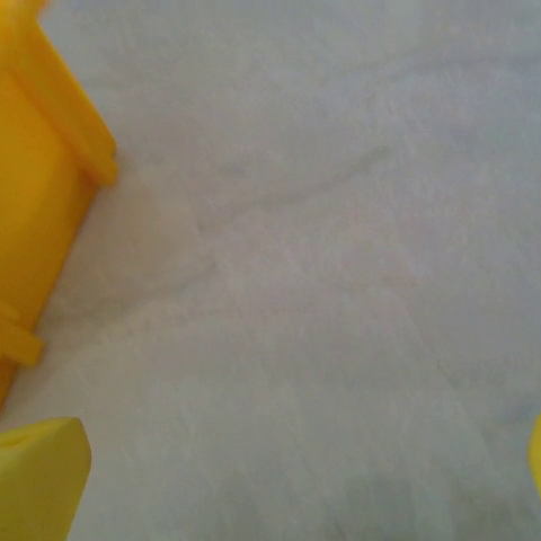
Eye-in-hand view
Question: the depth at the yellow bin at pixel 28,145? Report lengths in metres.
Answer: 0.162m

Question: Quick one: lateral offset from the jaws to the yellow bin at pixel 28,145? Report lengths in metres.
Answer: 0.102m to the left

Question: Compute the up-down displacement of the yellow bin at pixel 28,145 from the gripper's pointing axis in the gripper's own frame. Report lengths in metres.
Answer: 0.043m up

